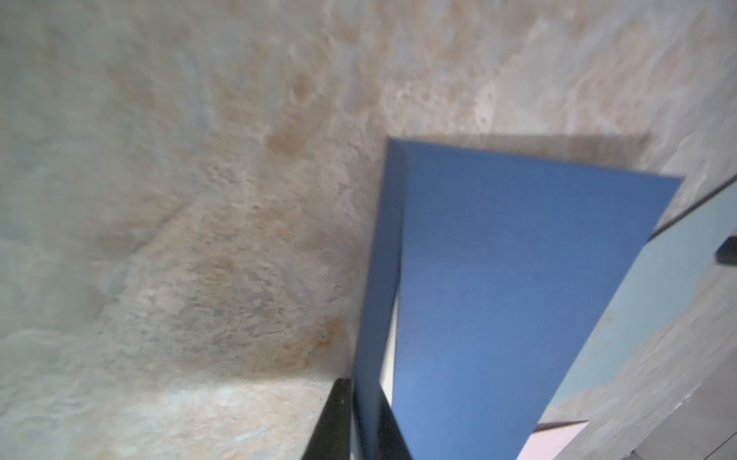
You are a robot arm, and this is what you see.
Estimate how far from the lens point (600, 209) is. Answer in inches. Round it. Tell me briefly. Maybe 4 inches.
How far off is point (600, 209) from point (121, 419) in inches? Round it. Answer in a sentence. I get 7 inches.
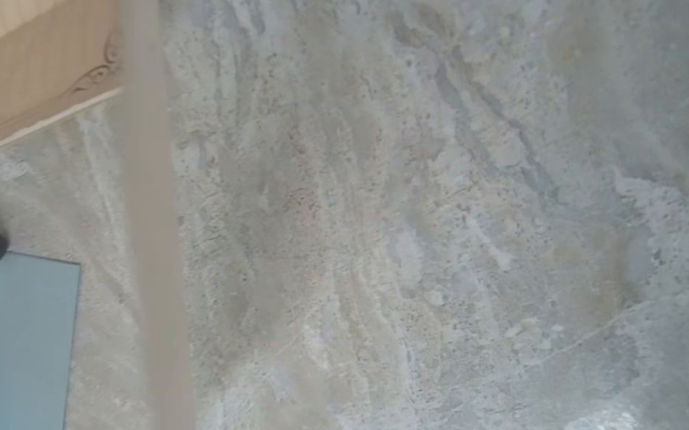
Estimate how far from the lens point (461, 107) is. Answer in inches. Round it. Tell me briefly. Maybe 10 inches.
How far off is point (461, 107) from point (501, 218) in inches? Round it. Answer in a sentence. I get 2 inches.
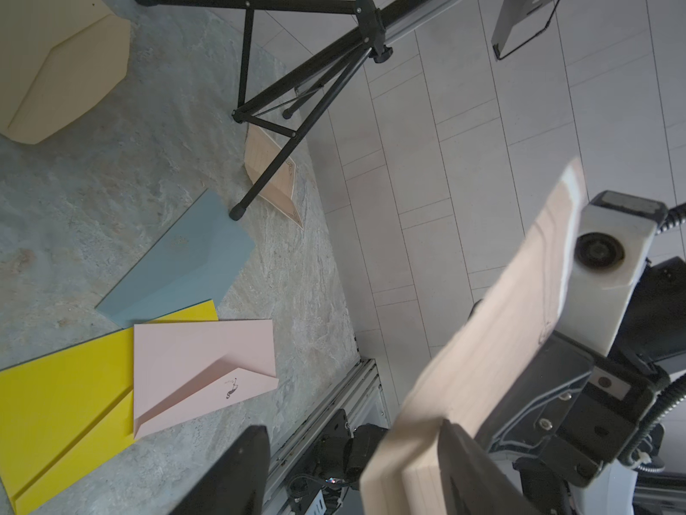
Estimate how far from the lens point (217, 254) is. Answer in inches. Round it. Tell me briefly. Maybe 17 inches.
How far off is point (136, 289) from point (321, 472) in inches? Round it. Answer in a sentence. I get 16 inches.
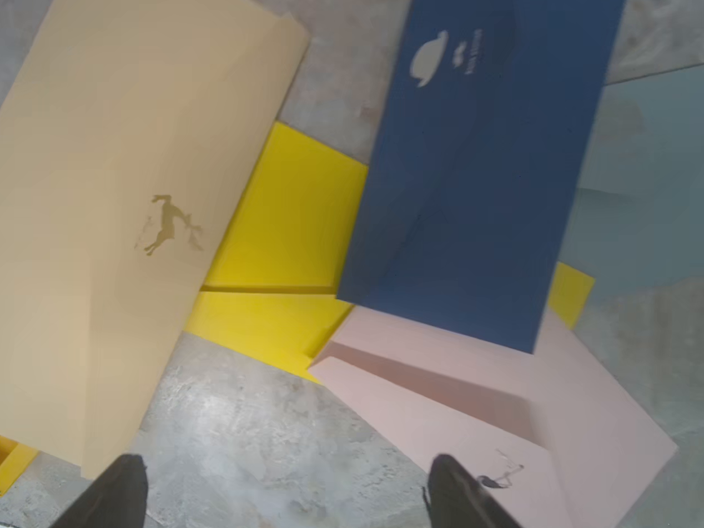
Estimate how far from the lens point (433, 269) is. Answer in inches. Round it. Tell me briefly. Maybe 8 inches.
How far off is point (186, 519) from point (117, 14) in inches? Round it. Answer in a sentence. I get 10 inches.
